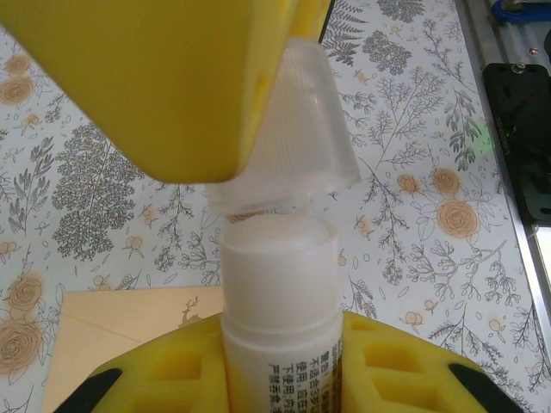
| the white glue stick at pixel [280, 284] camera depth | 5.7cm |
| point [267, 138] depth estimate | 5.3cm |
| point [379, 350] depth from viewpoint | 7.1cm |
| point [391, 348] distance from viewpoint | 7.1cm |
